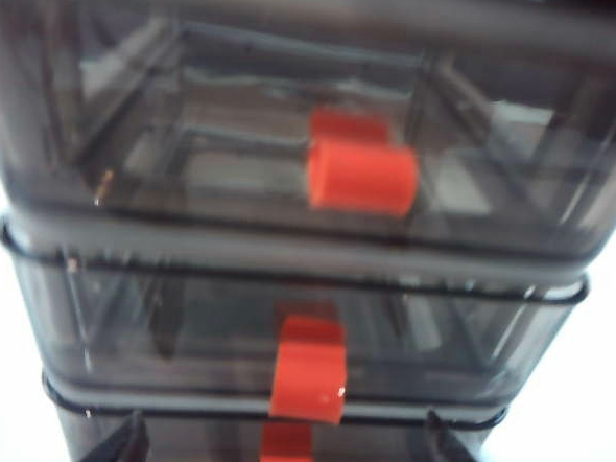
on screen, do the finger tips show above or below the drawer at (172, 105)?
The finger tips appear below the drawer at (172, 105) in the shot.
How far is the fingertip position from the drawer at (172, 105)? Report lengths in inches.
The gap is 2.6 inches.
